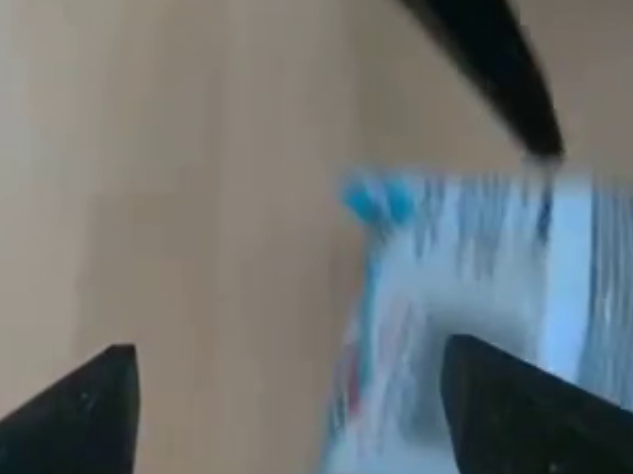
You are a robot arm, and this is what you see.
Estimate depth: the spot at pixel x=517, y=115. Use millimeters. About 121 millimeters from the camera.
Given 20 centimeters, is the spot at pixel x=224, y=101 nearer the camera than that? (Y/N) N
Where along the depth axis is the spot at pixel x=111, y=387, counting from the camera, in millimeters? I'd say 84 millimeters.
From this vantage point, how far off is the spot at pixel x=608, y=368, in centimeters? Maybe 15.2 centimeters.
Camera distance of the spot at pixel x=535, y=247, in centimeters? I'd estimate 16.6 centimeters.
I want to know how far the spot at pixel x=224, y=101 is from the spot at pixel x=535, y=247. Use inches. It's about 4.9 inches.
